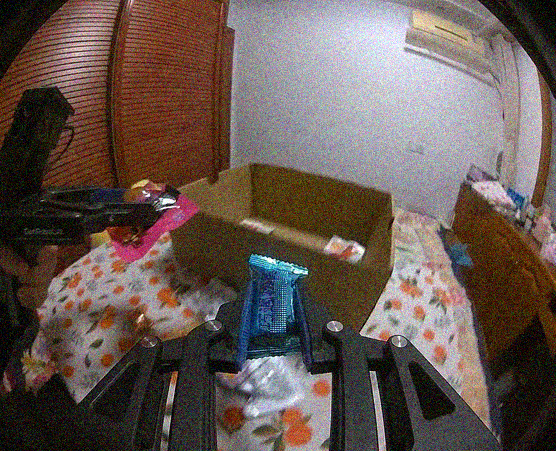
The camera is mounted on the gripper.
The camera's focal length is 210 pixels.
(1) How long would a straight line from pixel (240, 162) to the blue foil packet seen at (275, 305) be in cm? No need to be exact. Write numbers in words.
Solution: two hundred forty-one centimetres
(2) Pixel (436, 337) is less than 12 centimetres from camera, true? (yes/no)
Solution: no
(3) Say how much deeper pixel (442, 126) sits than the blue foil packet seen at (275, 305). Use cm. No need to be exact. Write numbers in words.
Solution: one hundred twenty-one centimetres
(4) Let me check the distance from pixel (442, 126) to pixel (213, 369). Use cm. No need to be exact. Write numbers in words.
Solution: two hundred twenty-four centimetres
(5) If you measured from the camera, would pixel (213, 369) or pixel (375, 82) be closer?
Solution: pixel (213, 369)
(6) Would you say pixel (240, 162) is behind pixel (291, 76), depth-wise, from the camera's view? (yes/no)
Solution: yes
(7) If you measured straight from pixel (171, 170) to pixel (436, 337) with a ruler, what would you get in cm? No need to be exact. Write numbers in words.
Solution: one hundred seventeen centimetres
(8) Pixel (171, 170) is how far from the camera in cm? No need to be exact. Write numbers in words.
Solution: ninety-eight centimetres
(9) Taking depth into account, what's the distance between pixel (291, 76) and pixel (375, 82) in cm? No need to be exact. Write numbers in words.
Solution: seventy-nine centimetres
